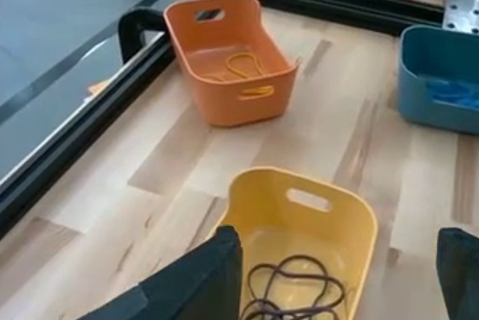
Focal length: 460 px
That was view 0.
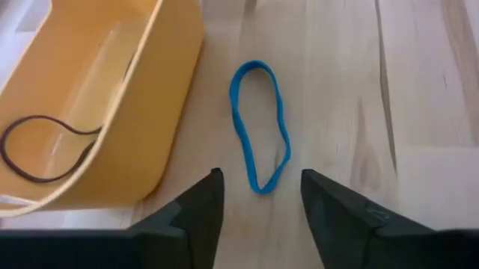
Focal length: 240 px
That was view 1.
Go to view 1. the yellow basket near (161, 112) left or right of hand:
Left.
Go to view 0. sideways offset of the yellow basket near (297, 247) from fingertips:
Left: 13 millimetres.
